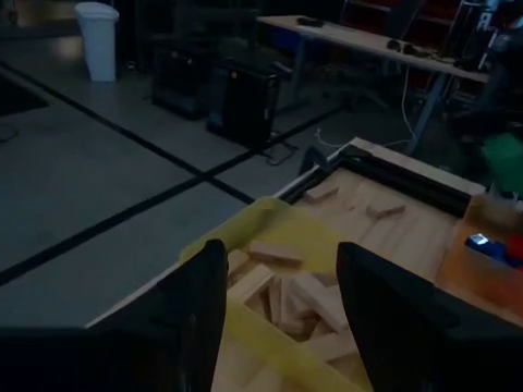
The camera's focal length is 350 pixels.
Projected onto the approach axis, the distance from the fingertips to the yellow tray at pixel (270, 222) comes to 38.8 centimeters.
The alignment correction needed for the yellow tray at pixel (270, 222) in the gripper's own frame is 1.2 centimeters right and 15.7 centimeters down.
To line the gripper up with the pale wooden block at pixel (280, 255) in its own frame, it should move 2.4 centimeters right and 18.4 centimeters down.
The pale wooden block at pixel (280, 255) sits 48.9 centimeters from the camera.
